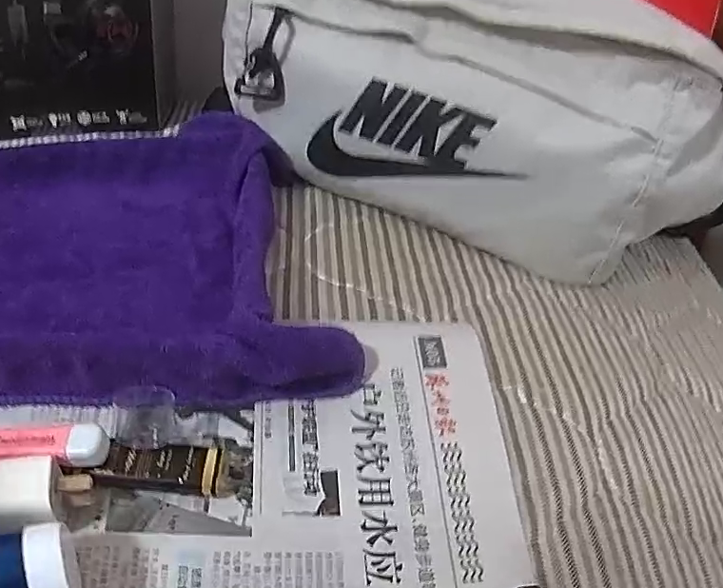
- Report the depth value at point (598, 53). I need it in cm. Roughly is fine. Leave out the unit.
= 32
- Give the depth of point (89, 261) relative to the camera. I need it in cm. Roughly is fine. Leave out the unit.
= 32
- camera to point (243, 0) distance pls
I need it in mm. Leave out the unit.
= 372
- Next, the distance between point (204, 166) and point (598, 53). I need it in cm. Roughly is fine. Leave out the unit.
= 27
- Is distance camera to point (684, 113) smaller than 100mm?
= No.
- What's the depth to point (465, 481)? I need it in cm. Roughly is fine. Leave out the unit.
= 25
